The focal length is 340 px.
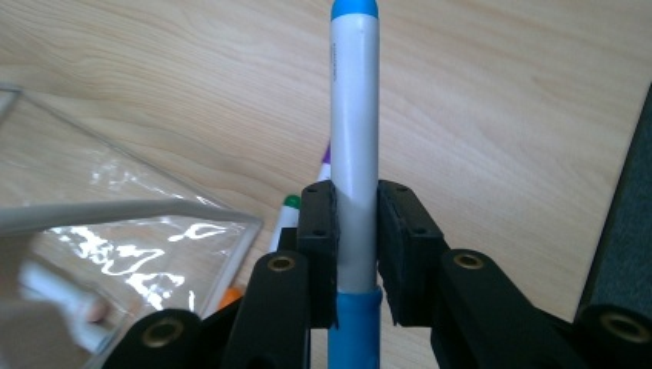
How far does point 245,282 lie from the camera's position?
0.242 metres

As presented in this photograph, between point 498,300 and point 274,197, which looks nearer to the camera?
point 498,300

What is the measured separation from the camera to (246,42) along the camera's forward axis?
0.279 m

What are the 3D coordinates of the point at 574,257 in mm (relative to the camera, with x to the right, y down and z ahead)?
(174, 51, 231)

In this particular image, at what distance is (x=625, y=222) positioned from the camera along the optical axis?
2.721 feet

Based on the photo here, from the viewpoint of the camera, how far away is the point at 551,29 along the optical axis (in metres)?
0.265

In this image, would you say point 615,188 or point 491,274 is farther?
point 615,188

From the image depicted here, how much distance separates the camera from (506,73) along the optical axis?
26.0 cm

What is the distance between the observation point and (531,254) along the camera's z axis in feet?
0.766

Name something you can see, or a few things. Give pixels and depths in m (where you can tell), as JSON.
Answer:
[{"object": "marker", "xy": [354, 139], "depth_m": 0.101}, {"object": "pouch", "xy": [116, 223]}]

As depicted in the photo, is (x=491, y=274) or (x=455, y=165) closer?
(x=491, y=274)

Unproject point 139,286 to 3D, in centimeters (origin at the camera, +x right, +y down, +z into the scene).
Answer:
(-13.7, 7.6, 24.5)

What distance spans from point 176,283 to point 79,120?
0.160 meters

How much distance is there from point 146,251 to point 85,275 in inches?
1.96

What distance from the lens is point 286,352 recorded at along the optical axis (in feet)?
0.163

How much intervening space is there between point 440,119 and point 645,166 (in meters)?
0.944

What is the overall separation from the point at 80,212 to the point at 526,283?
25.7cm

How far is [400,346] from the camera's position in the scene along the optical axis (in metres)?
0.228
